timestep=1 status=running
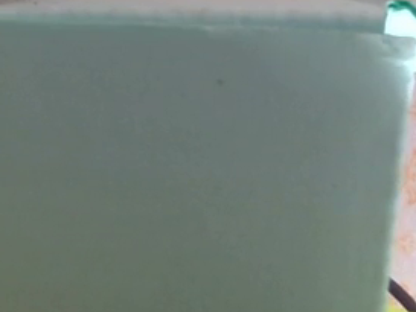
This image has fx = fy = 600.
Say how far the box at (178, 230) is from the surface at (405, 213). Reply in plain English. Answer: The box at (178, 230) and the surface at (405, 213) are 25.0 inches apart.
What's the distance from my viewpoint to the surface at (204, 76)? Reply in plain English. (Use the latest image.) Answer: The distance from the camera to the surface at (204, 76) is 2.0 inches.
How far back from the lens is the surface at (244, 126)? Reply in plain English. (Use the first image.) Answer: The depth of the surface at (244, 126) is 2.0 inches.
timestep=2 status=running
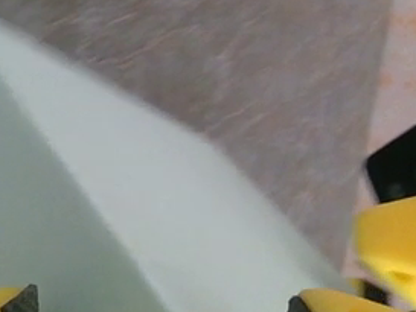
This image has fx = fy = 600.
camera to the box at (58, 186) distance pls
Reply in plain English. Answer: The distance between the lens and the box at (58, 186) is 4.2 inches.
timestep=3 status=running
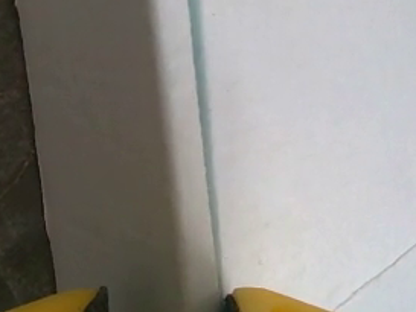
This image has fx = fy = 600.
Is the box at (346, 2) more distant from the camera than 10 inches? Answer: no
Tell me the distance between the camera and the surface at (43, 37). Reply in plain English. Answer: In camera coordinates, the surface at (43, 37) has a depth of 3.9 inches.
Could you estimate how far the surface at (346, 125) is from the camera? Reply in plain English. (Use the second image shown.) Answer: The surface at (346, 125) lies at roughly 22.3 inches from the camera.
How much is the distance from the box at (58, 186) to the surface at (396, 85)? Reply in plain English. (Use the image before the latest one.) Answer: The box at (58, 186) and the surface at (396, 85) are 24.8 inches apart.
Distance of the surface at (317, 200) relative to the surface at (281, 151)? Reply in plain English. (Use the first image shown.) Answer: The direct distance between the surface at (281, 151) and the surface at (317, 200) works out to 0.2 inches.
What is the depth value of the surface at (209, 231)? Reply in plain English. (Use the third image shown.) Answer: The surface at (209, 231) is at a depth of 3.5 inches.
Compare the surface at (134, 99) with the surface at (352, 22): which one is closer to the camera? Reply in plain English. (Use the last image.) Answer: The nearer to the camera, of the surface at (134, 99) and the surface at (352, 22), is the surface at (134, 99).
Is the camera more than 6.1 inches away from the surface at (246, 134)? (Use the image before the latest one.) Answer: yes
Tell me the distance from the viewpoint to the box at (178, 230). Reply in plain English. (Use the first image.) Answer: The distance from the camera to the box at (178, 230) comes out to 2.1 inches.
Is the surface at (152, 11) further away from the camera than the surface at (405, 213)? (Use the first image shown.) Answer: no
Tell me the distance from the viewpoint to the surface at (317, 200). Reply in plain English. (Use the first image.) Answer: In camera coordinates, the surface at (317, 200) has a depth of 2.1 inches.
